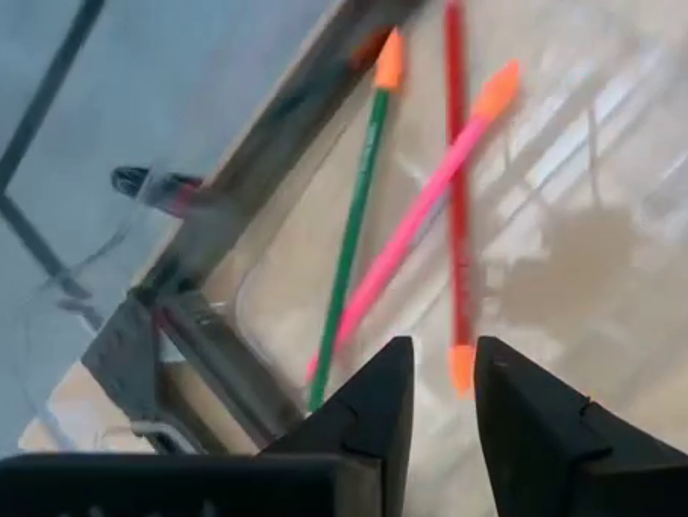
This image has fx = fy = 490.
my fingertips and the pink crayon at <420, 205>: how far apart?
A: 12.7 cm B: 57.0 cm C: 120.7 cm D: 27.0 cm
A
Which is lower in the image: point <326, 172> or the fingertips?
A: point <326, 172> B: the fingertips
B
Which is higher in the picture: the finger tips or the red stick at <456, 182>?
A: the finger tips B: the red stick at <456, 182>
B
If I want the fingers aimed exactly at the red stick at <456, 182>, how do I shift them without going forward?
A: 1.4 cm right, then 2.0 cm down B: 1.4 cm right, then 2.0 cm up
B
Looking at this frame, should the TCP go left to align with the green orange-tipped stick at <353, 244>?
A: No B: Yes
B
